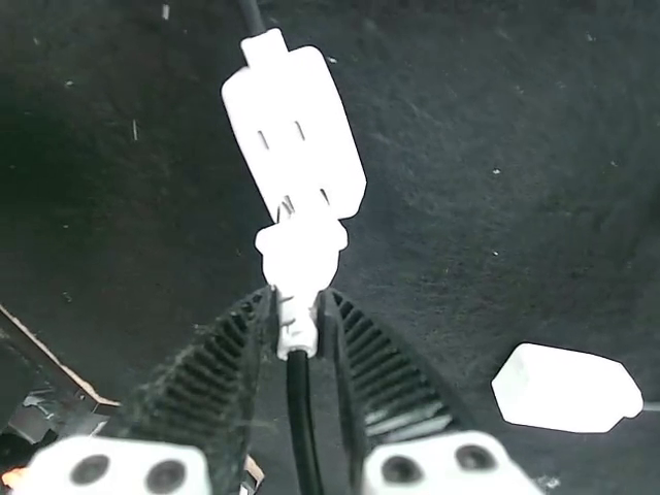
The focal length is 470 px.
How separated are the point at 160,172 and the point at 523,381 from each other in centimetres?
16.1

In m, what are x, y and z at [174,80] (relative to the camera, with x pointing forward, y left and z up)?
(0.147, 0.047, 0.050)

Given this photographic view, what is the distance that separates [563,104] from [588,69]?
1.1cm

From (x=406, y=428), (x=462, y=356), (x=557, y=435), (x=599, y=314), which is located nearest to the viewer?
(x=406, y=428)

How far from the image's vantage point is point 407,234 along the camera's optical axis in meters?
0.170

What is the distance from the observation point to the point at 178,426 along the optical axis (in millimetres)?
84

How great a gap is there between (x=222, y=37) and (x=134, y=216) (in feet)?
0.252

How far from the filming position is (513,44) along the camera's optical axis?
0.429 feet

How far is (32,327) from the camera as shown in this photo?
0.727 ft

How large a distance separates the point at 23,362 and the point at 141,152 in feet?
0.485

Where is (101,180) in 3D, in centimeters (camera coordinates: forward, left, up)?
(17.1, 8.1, 2.2)

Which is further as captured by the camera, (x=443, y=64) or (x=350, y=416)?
(x=443, y=64)

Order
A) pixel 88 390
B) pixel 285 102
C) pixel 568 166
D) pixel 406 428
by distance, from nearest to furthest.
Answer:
1. pixel 406 428
2. pixel 285 102
3. pixel 568 166
4. pixel 88 390

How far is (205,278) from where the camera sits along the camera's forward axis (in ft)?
0.634

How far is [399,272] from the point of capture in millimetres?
181

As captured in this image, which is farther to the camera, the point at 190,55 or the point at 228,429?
the point at 190,55

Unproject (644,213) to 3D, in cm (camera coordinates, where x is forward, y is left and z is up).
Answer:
(15.5, -10.6, 0.9)

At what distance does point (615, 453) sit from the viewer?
22.9cm

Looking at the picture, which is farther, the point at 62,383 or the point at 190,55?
the point at 62,383

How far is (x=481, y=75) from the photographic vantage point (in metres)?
0.136

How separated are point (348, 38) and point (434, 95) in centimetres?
3.1

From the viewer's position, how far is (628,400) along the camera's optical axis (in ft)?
0.603

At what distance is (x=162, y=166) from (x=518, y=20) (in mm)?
120
